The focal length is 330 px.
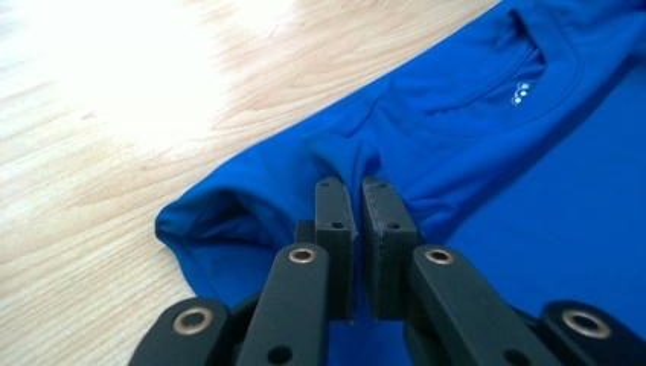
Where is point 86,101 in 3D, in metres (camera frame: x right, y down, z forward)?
(-0.135, -0.046, 0.187)

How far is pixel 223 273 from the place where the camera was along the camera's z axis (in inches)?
4.09

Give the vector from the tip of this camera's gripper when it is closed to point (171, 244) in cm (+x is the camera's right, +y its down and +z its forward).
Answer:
(-6.5, 1.6, 0.7)

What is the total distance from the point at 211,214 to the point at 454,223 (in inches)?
3.57

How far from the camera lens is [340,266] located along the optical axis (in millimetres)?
77

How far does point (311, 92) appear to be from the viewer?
195 millimetres

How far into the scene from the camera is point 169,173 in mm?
158

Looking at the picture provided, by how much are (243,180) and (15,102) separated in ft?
0.561

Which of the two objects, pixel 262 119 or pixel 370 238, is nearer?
pixel 370 238

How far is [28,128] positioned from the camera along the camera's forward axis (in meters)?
0.174

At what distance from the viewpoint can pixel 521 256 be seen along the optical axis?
117 millimetres

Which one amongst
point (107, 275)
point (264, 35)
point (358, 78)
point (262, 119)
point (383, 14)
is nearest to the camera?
point (107, 275)

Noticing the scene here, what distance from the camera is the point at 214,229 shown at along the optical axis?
114 mm

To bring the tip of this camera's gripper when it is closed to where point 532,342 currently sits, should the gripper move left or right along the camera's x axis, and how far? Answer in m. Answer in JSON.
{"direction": "right", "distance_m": 0.021}

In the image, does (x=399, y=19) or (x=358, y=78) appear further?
(x=399, y=19)

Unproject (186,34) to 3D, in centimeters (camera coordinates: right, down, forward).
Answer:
(-9.5, -10.4, 23.1)

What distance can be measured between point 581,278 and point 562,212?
3.6 centimetres

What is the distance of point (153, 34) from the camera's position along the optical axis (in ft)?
0.755

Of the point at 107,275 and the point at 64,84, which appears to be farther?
the point at 64,84

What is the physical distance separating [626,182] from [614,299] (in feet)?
0.257

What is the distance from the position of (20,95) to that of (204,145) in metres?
0.120

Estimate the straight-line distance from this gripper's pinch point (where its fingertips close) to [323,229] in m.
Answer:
0.038

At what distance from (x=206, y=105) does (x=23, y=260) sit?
10.7 centimetres

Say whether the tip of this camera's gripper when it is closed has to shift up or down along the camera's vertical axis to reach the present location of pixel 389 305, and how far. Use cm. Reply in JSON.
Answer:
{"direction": "down", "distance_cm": 2.2}

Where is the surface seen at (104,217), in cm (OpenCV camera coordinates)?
(-9.5, 1.5, 14.3)

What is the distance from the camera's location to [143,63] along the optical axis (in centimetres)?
21.0

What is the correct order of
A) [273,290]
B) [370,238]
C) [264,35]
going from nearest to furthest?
[273,290]
[370,238]
[264,35]
